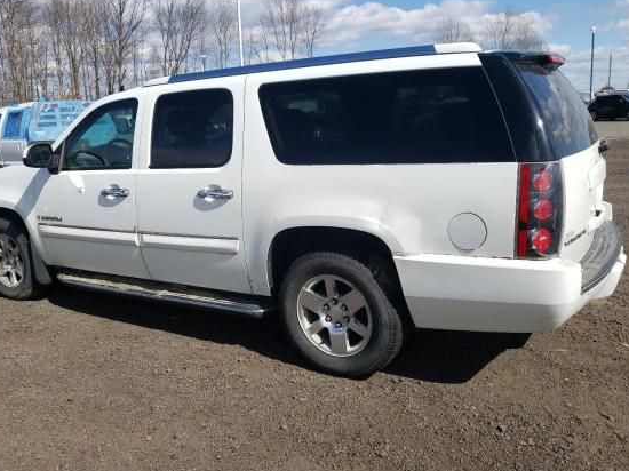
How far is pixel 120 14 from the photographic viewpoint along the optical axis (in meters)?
34.1

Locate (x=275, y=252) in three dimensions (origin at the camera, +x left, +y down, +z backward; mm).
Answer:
(262, 109, -4177)

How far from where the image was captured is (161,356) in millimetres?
4496

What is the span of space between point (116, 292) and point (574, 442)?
3.37 metres

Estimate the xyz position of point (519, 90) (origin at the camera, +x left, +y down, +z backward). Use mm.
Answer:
(-1075, -758, -3323)

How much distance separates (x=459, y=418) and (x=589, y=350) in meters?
1.33

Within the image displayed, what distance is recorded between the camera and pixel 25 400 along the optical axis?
3.87 meters

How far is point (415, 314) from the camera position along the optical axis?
3.70m

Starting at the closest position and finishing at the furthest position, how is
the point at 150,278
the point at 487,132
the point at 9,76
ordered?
the point at 487,132 < the point at 150,278 < the point at 9,76

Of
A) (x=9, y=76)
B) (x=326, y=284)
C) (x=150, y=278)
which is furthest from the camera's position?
(x=9, y=76)

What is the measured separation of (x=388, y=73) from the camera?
3.65m

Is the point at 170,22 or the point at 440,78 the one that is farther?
the point at 170,22

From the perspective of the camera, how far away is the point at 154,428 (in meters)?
3.52

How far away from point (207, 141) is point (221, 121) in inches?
6.8

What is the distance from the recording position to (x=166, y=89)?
4.59 metres

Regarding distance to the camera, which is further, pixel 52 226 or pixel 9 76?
pixel 9 76

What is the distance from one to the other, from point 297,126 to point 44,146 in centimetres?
251

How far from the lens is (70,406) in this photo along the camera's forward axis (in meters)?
3.78

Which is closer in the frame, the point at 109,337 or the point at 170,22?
the point at 109,337

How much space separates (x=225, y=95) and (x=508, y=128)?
6.27ft

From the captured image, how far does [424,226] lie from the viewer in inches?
138

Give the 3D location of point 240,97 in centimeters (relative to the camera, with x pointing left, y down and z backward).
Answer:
(49, -91, -416)

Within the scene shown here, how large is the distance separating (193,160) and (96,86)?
34665 millimetres
